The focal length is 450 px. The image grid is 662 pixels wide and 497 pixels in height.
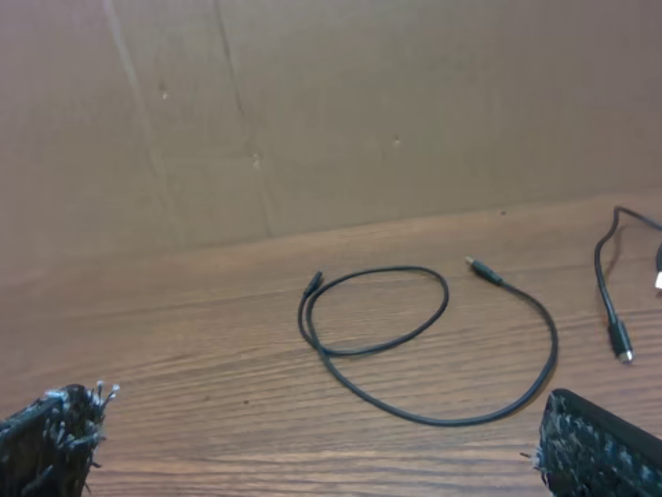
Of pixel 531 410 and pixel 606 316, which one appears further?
pixel 606 316

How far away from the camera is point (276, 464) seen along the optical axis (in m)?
0.304

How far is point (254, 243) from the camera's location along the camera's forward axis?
647 mm

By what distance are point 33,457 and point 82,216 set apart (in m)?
0.689

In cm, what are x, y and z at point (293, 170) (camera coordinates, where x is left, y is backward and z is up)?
(5.2, -61.3, 10.7)

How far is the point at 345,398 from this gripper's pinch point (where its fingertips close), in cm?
26.3

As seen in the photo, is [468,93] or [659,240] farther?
[468,93]

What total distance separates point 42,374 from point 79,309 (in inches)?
4.97

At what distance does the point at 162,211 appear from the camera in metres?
0.657

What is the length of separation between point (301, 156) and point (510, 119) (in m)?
0.271

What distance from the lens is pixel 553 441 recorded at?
92mm

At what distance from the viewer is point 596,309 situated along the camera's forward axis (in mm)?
382

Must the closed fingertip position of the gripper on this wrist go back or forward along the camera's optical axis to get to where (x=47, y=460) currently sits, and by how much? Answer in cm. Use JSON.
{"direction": "back", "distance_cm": 1.8}

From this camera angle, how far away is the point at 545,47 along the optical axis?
51.9 cm

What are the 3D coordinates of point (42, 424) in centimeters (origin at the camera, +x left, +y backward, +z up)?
(4.9, -7.5, -3.0)

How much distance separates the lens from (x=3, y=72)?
0.589m

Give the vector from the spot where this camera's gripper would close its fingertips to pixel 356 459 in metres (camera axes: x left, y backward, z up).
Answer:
(-0.018, -0.201, -0.105)

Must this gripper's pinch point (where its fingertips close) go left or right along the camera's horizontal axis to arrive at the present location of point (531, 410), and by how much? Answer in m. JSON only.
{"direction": "right", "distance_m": 0.137}

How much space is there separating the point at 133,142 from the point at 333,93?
287 mm

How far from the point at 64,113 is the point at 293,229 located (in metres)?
0.353

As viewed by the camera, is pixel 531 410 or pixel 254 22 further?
pixel 254 22

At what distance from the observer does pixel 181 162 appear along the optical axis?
622 millimetres

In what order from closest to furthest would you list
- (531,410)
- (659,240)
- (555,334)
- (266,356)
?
(531,410), (555,334), (266,356), (659,240)

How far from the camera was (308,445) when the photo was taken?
31.3 cm

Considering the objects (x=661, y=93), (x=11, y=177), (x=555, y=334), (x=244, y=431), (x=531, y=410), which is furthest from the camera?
(x=11, y=177)

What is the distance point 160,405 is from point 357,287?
22.5 cm

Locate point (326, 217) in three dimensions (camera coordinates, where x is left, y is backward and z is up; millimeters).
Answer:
(7, -638, 44)
